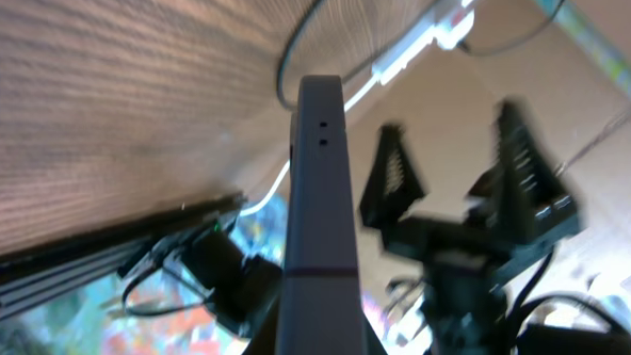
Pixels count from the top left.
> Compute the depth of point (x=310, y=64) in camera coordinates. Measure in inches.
12.7in
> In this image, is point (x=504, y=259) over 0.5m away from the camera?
no
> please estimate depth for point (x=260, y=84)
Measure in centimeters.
28.1cm
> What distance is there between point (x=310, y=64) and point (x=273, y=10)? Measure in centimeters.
11.8cm
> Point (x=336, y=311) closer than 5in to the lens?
yes
